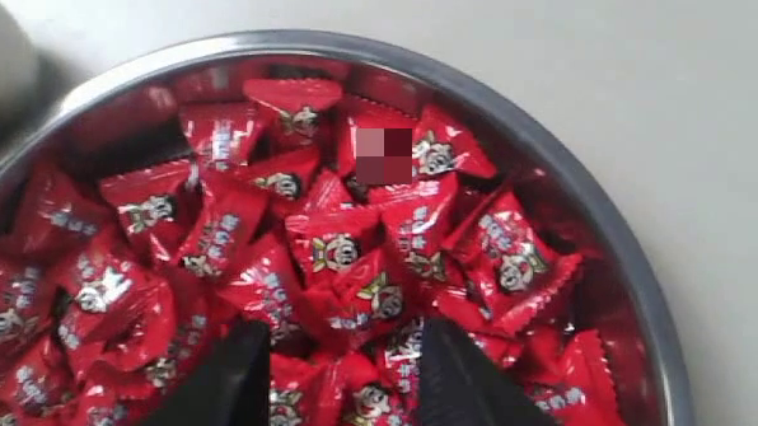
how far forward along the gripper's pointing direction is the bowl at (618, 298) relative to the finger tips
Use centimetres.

5.1cm

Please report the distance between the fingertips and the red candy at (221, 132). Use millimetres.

111mm

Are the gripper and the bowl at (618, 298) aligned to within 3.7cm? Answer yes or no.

No

